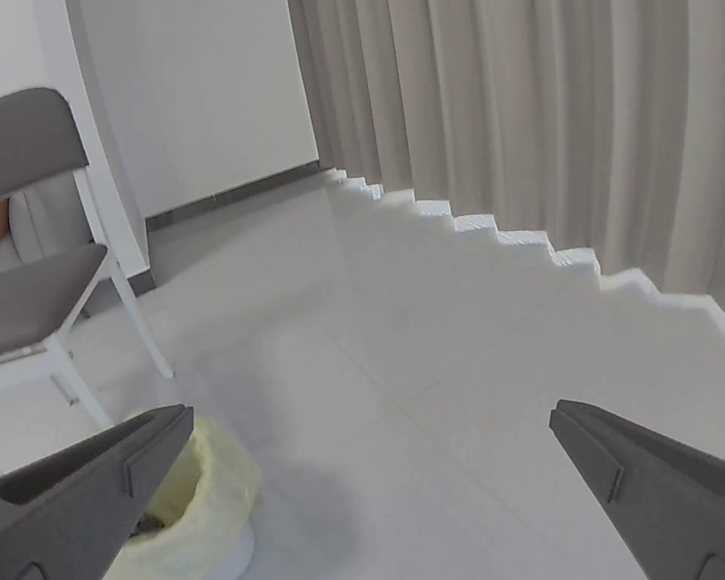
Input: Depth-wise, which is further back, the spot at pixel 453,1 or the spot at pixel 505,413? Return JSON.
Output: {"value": "spot at pixel 453,1"}
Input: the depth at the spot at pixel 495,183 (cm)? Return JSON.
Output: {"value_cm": 124.4}
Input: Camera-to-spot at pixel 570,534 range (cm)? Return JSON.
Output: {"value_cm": 53.8}
